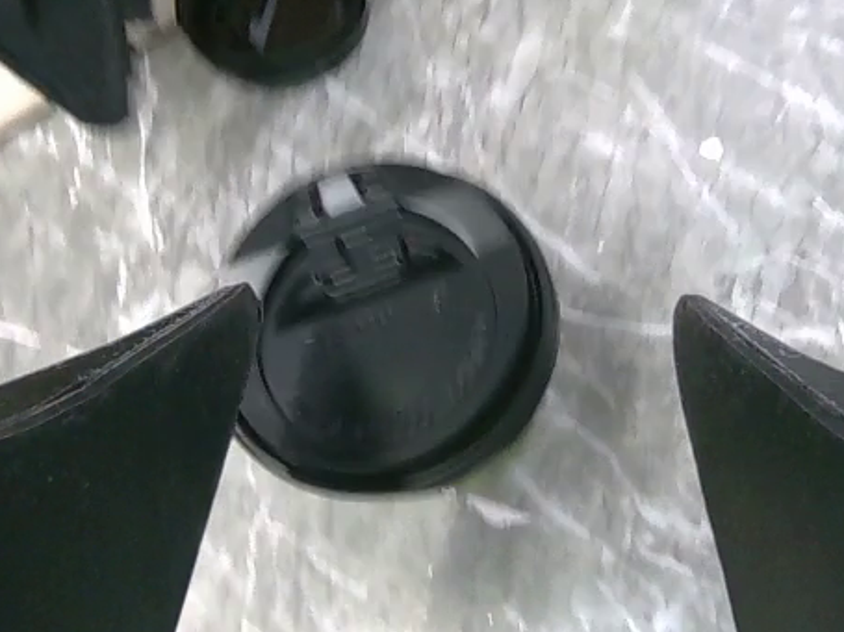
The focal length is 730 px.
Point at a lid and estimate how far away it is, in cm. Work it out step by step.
Location: (394, 330)
Edges: (394, 161), (398, 491)
Span in pixels = sqrt((398 - 394)^2 + (491 - 161)^2) = 330 px
True span ≈ 8.3 cm
Depth = focal length * true span / span in pixels = 730 * 8.3 / 330 = 18.4 cm
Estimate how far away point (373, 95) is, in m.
0.361
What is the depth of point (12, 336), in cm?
32.2
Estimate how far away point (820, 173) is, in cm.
31.1
